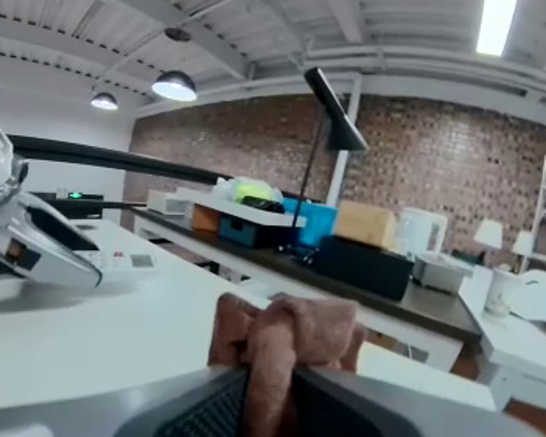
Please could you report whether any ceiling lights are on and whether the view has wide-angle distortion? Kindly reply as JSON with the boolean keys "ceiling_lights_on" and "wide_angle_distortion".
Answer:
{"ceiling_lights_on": true, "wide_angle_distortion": true}
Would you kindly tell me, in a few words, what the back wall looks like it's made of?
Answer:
Reddish-brown brick.
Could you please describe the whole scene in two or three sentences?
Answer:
A brownish-pink cloth is held at the gripper in the foreground, in front of a white work surface. Behind it, a long dark-topped table holds a black desk lamp, a blue container, a tan block-like item and other objects. A brick wall and a white ceiling with beams and hanging lamps are in the background.
Of the two, the bunched brown cloth @ (266, 395) and the surface at (224, 92), which one is farther back?
Answer:
Between the surface at (224, 92) and the bunched brown cloth @ (266, 395), the one that lies farther from the camera is the surface at (224, 92).
